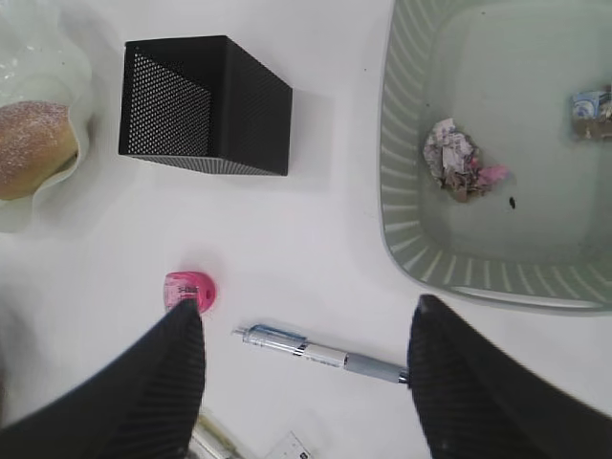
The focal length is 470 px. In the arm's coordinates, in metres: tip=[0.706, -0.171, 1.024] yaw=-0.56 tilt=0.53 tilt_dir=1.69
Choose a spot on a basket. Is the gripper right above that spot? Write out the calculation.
Basket: pixel (402, 230)
Spot straight below the gripper: (388, 252)
Offset right in the image ≈ 0.002 m
Offset up in the image ≈ 0.010 m
Image right, in the arm's axes = (cos(yaw), sin(yaw)) = (cos(-0.56), sin(-0.56)) = (0.847, -0.531)
Image up, in the arm's axes = (-sin(yaw), cos(yaw)) = (0.531, 0.847)
Move = offset right · image right + offset up · image up = 0.002 · (0.847, -0.531) + 0.010 · (0.531, 0.847) = (0.007, 0.007) m
Target = tip + move = (0.706, -0.171) + (0.007, 0.007) = (0.713, -0.164) m
Length of the move = √(0.007² + 0.007²) = 0.010 m
Lined up (within 0.02 m)? 0.010 < 0.02, so yes
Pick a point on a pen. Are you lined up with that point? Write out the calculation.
Pen: pixel (325, 355)
Spot straight below the gripper: (388, 252)
Offset right in the image ≈ -0.059 m
Offset up in the image ≈ -0.088 m
Image right, in the arm's axes = (cos(yaw), sin(yaw)) = (cos(-0.56), sin(-0.56)) = (0.847, -0.531)
Image up, in the arm's axes = (-sin(yaw), cos(yaw)) = (0.531, 0.847)
Move = offset right · image right + offset up · image up = -0.059 · (0.847, -0.531) + (-0.088) · (0.531, 0.847) = (-0.097, -0.043) m
Target = tip + move = (0.706, -0.171) + (-0.097, -0.043) = (0.609, -0.214) m
Length of the move = √((-0.097)² + (-0.043)²) = 0.106 m
Lined up (within 0.02 m)? 0.106 ≥ 0.02, so no
